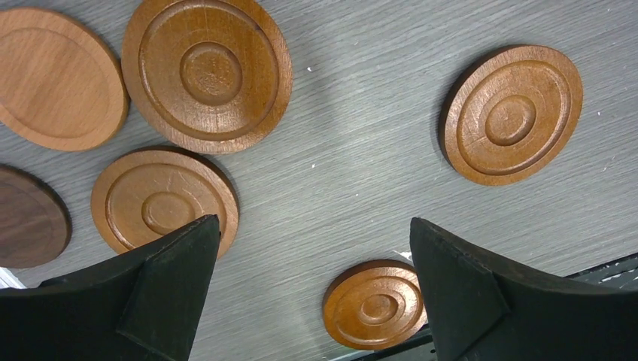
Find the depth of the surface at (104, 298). I'd say 6.9cm.
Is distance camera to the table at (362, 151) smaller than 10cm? no
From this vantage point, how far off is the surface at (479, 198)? Around 28.8cm.
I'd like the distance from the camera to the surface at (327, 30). I'd say 21.9cm.
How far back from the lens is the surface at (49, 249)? Depth: 25.8cm.
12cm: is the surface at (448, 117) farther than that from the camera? yes
